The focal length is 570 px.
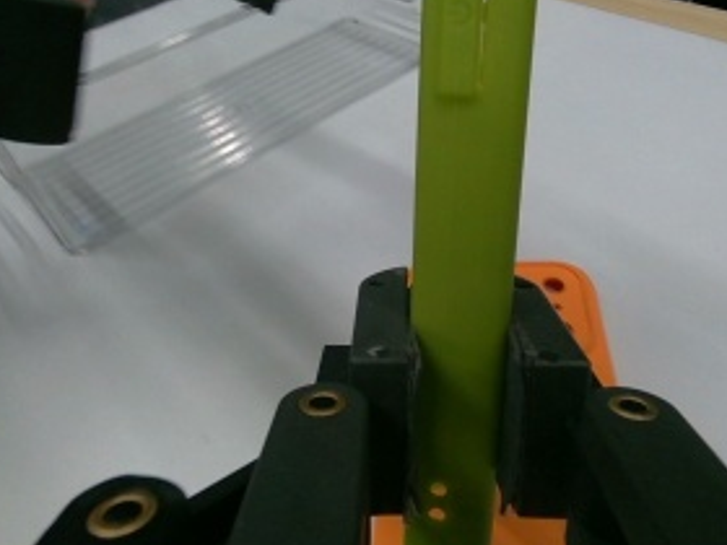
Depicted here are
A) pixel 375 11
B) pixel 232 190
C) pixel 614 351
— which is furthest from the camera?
pixel 375 11

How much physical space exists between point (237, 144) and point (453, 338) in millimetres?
265

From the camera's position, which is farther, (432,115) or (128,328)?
(128,328)

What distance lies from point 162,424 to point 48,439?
0.134 ft

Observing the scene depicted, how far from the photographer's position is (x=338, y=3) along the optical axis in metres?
0.442

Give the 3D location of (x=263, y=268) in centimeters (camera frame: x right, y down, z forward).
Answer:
(-4.3, -0.2, 24.8)

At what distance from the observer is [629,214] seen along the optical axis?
243mm

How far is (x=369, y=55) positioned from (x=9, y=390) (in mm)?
280

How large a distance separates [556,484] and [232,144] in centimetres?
28.3

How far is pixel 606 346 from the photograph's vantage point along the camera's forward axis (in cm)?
18.4

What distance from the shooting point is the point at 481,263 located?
0.079 metres

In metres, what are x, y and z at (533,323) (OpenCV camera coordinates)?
(0.026, 0.008, 0.084)

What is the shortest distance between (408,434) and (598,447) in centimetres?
2.4

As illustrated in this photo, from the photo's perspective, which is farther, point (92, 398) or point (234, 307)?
point (234, 307)

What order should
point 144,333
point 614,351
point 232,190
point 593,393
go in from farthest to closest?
point 232,190 > point 144,333 > point 614,351 > point 593,393

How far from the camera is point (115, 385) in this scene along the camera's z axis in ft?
0.706

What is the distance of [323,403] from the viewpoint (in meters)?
0.071

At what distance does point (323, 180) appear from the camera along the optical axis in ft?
0.940

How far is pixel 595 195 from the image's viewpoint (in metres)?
0.254

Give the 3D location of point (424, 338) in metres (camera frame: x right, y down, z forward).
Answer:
(0.009, 0.010, 0.082)

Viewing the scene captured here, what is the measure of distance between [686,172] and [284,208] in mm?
191

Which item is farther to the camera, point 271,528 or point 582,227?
point 582,227

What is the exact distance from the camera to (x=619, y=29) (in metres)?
0.362
